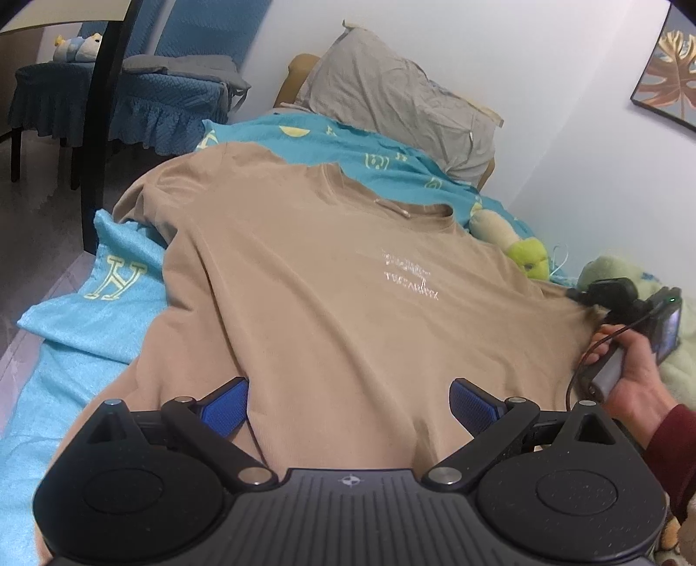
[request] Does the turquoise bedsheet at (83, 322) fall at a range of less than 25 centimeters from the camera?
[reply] Yes.
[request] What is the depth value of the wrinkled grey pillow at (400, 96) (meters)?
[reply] 0.85 meters.
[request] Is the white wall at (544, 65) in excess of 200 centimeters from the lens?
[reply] No.
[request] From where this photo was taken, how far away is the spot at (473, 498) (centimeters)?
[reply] 5 centimeters.
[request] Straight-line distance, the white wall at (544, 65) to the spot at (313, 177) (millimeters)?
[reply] 1282 millimeters.
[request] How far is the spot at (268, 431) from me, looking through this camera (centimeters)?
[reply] 14 centimeters.
